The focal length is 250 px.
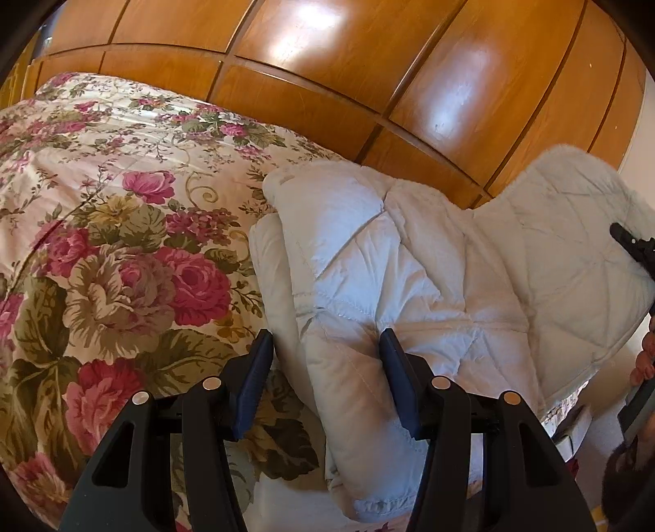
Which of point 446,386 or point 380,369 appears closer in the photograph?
point 446,386

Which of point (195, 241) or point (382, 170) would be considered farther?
point (382, 170)

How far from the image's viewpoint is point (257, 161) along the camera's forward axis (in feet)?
1.067

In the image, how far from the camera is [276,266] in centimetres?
14.6

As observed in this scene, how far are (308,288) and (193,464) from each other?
9.0 centimetres

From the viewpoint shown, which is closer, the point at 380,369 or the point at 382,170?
the point at 380,369

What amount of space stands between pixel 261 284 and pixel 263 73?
0.529m

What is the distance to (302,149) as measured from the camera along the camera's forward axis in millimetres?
443

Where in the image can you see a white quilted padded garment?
[409,262]

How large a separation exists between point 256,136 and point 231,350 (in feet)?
1.332

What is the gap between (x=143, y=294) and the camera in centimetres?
11.4

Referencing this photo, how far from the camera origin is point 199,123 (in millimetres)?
344

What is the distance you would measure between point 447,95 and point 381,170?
10.99 inches

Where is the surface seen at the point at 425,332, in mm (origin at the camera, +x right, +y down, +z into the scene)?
(58, 34, 132)

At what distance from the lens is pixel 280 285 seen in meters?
0.139

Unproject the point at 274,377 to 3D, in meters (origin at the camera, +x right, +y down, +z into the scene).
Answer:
(-0.025, 0.054, 0.120)

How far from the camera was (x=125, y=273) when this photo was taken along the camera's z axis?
0.116m

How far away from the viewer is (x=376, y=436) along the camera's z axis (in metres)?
0.083

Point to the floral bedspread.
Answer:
[102,246]
